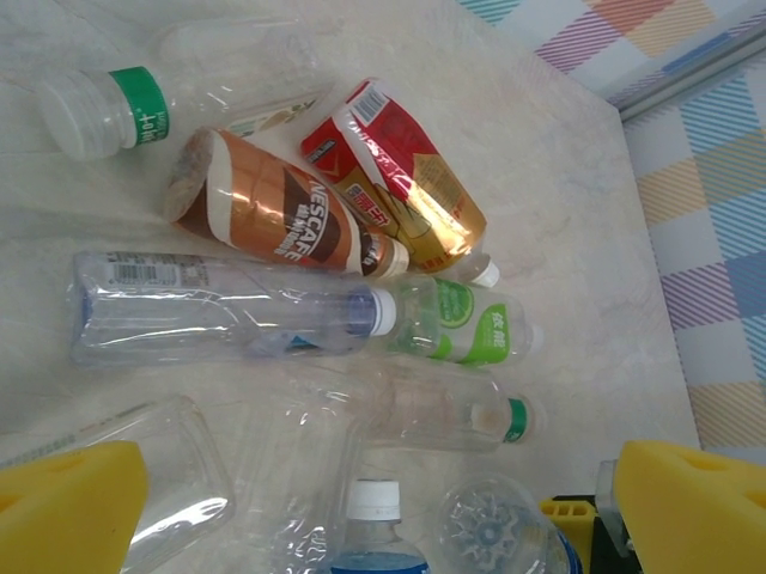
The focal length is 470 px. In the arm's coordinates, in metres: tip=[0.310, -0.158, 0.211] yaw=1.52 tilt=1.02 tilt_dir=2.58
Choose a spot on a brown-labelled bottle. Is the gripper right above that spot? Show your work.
Brown-labelled bottle: at (281, 215)
Spot straight below the gripper: (176, 471)
Gap right in the picture ≈ 0.036 m
Gap up in the picture ≈ 0.130 m
Picture right, in the arm's axes = (cos(yaw), sin(yaw)) = (cos(1.52), sin(1.52)) = (0.051, 0.999)
Picture up, in the arm's axes = (-sin(yaw), cos(yaw)) = (-0.999, 0.051)
Move = gap right × picture right + gap up × picture up = 0.036 × (0.051, 0.999) + 0.130 × (-0.999, 0.051) = (-0.128, 0.043) m
New position = tip + move = (0.310, -0.158) + (-0.128, 0.043) = (0.182, -0.115) m
Length of the move = √((-0.128)² + 0.043²) = 0.135 m
Lined up (within 0.02 m)? 0.135 ≥ 0.02, so no
